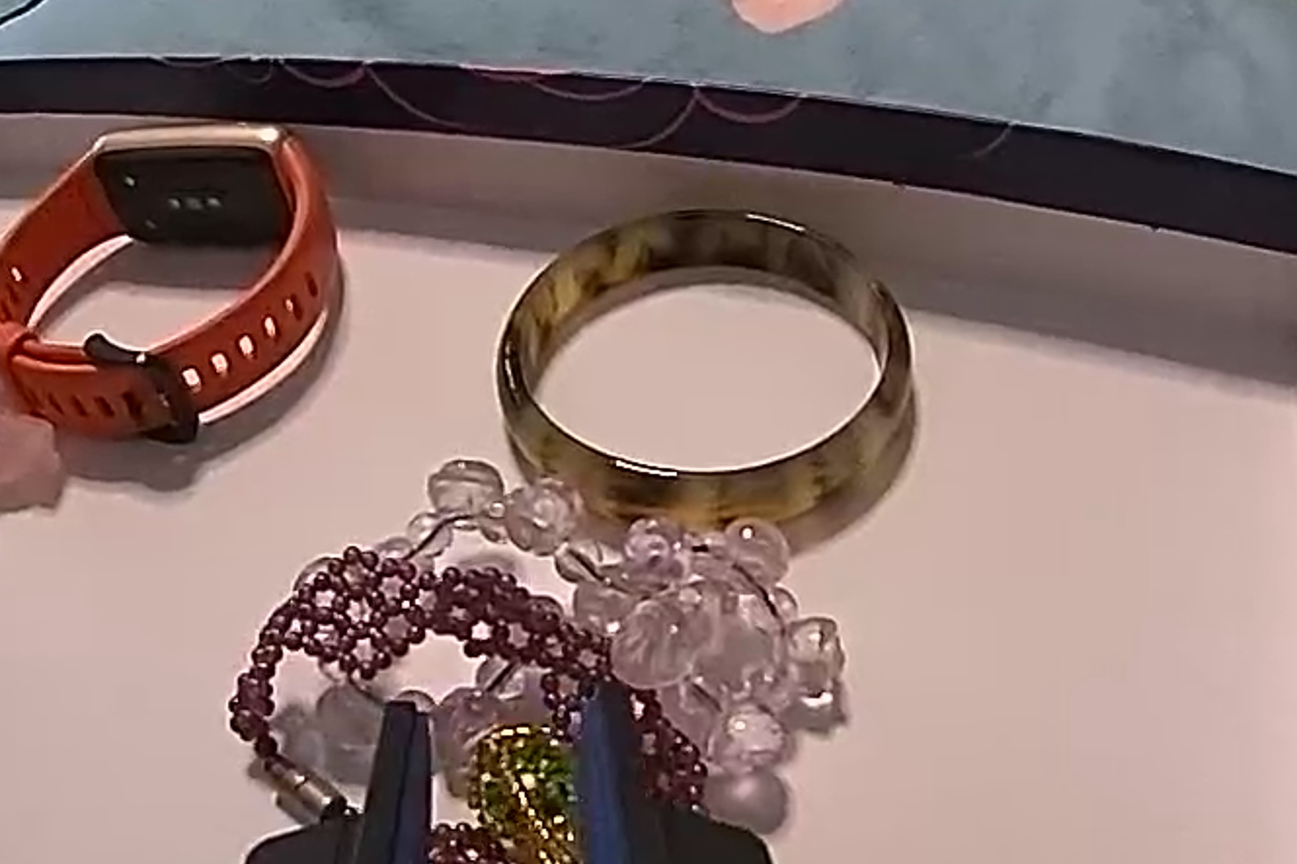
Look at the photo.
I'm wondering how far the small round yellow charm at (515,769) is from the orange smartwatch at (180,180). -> Approx. 13.0 cm
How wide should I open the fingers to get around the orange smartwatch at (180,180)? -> Approx. 6.5 cm
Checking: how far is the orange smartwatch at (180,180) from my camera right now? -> Approx. 21.3 cm
